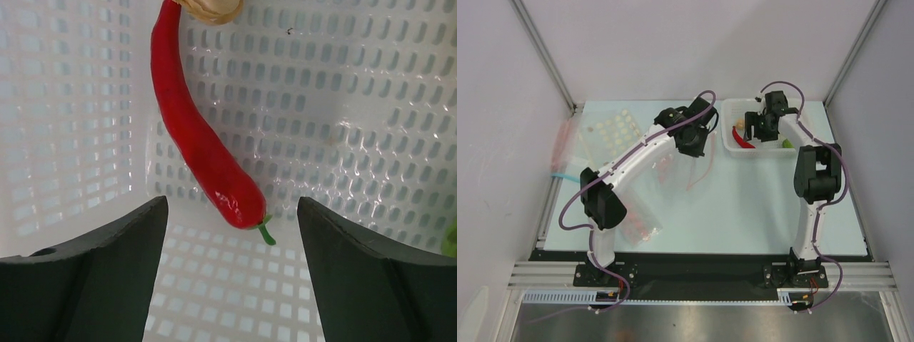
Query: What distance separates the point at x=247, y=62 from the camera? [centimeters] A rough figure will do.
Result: 19 cm
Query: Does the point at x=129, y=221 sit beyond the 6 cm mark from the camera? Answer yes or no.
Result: Yes
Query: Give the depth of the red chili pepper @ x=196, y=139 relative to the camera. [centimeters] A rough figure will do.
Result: 18 cm
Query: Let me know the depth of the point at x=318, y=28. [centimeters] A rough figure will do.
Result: 17 cm
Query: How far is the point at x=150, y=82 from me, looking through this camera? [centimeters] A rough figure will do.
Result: 19 cm
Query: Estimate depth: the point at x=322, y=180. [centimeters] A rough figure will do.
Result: 20 cm
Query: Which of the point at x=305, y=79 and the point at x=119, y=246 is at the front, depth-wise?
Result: The point at x=119, y=246
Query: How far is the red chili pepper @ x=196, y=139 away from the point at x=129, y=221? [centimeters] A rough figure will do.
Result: 9 cm
